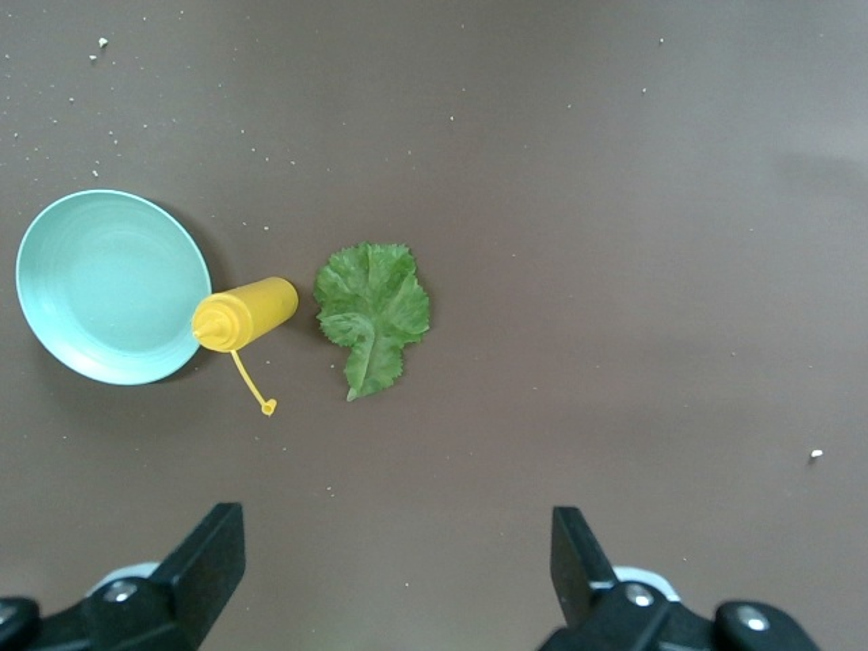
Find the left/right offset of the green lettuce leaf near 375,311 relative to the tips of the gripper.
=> Left: 5.0 cm
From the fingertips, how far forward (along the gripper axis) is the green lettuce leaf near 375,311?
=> 38.4 cm
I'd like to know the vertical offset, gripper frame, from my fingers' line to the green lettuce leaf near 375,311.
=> Up: 3.3 cm
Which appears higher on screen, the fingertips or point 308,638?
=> The fingertips
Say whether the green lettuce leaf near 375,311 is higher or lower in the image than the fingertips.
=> Higher
